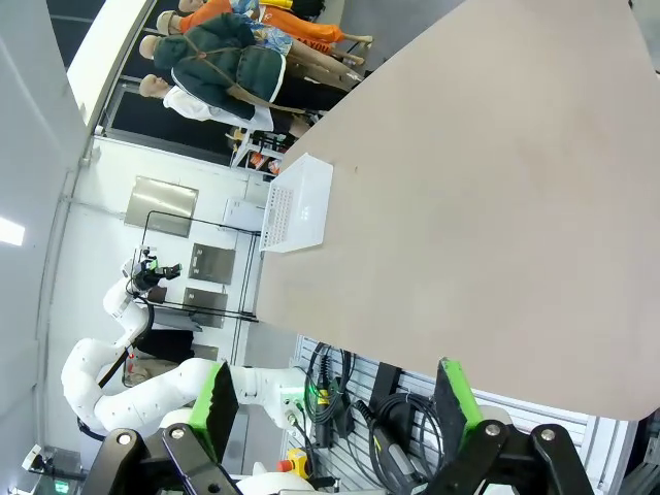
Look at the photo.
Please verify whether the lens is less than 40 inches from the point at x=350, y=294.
Yes.
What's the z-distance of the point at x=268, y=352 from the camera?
About 144.3 inches.
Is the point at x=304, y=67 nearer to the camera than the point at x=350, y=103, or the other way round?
The point at x=350, y=103.
